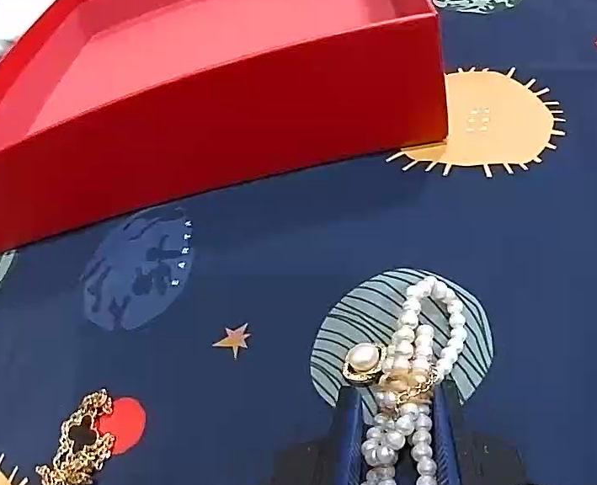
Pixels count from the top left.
Find the real distance, not the image one, between point (x=316, y=112) and point (x=519, y=24). A rough figure will do.

13 centimetres.

Say whether point (x=519, y=24) is located less than 50 centimetres from the camera that shot this. True or false?

True.

Point (x=37, y=113) is further than point (x=265, y=145) by how much? A rough figure will do.

13 centimetres.

Does point (x=467, y=334) appear closer to the camera than point (x=316, y=112) in this picture? True or false?

True.

I'd like the distance from the camera to point (x=583, y=399). A rough figure will do.

11 centimetres.

distance from camera to point (x=238, y=332)? A rough figure will do.

15 centimetres.

